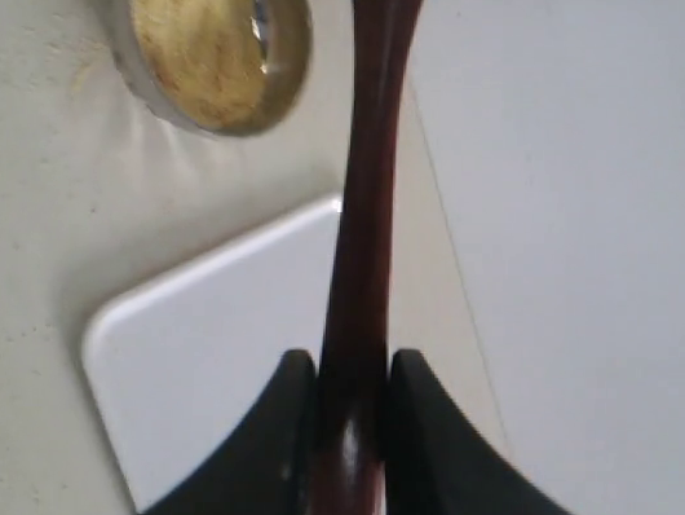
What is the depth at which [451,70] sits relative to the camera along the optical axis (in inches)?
23.49

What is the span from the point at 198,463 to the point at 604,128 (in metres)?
0.412

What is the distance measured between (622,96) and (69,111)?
15.99 inches

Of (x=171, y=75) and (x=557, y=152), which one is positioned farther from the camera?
(x=557, y=152)

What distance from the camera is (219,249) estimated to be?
0.455m

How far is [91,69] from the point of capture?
0.387 meters

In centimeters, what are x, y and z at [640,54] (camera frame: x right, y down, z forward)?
(22.7, -15.4, 47.8)

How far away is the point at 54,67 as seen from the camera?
0.371 m

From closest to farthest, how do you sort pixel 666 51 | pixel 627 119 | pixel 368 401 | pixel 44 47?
pixel 368 401, pixel 44 47, pixel 666 51, pixel 627 119

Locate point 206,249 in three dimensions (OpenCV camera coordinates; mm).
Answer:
(-97, -6, 455)

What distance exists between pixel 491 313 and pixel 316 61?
13.84 inches

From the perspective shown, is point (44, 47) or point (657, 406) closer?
point (44, 47)

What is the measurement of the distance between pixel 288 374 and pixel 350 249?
0.077 feet

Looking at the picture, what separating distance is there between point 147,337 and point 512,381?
470 millimetres

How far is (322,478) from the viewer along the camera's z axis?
0.348ft

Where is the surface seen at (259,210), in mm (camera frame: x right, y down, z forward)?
(-64, -36, 490)

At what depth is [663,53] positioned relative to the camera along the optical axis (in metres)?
0.467

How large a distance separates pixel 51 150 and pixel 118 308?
102mm

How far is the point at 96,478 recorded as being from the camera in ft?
1.335

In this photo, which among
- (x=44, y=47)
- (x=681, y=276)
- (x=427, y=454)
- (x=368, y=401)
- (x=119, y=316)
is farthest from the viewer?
(x=681, y=276)

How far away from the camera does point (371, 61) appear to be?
0.368 ft

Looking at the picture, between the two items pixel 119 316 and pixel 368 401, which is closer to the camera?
pixel 368 401

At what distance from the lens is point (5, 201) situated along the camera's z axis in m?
0.357
